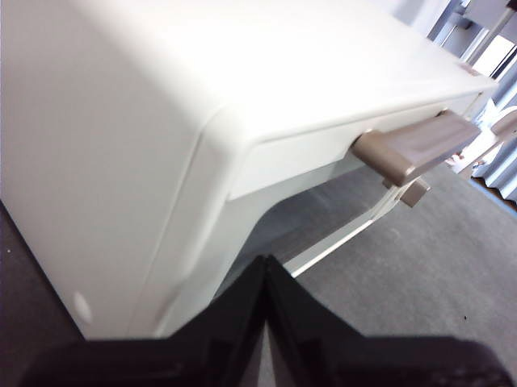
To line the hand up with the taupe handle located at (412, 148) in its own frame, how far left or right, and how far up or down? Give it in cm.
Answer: 6.7 cm to the right, 3.1 cm up
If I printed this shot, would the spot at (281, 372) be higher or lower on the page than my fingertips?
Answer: lower
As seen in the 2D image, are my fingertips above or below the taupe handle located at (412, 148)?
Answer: below
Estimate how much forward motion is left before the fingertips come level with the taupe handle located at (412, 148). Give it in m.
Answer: 0.060 m
